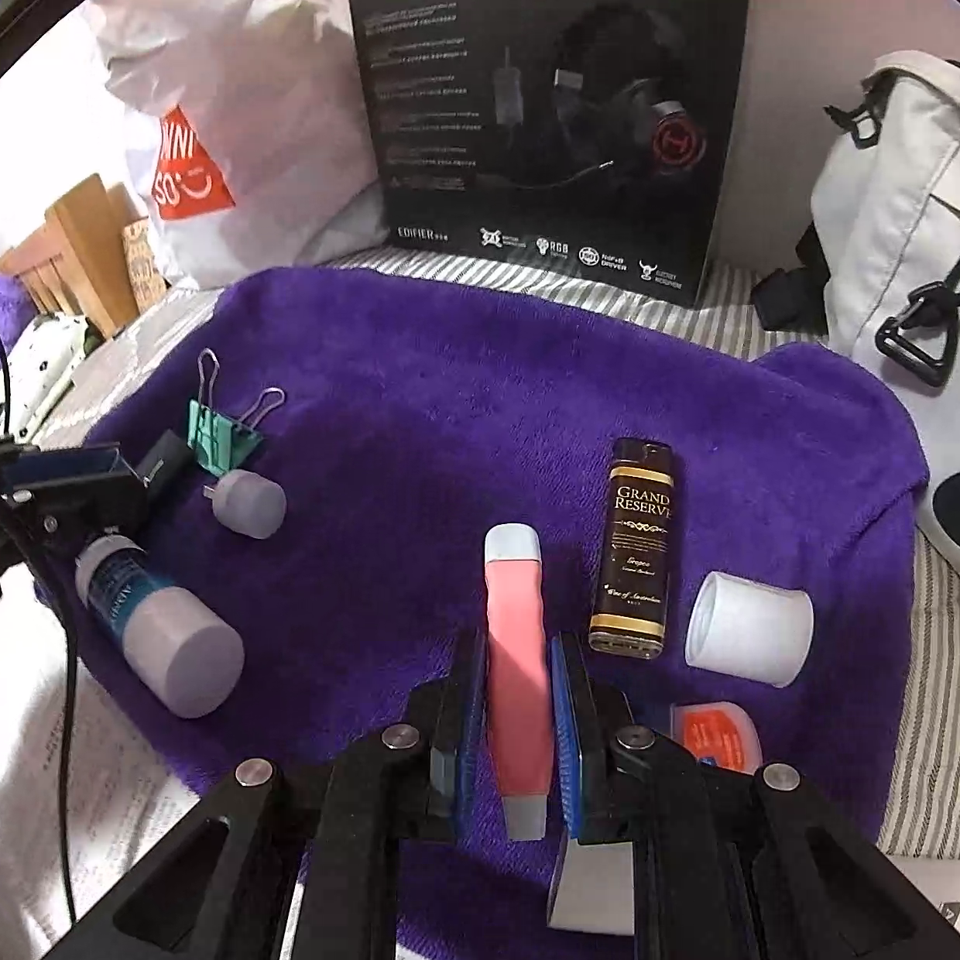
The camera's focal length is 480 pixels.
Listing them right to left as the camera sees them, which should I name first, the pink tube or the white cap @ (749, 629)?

The white cap

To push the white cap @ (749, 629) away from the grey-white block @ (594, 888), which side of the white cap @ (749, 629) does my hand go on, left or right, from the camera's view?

Left

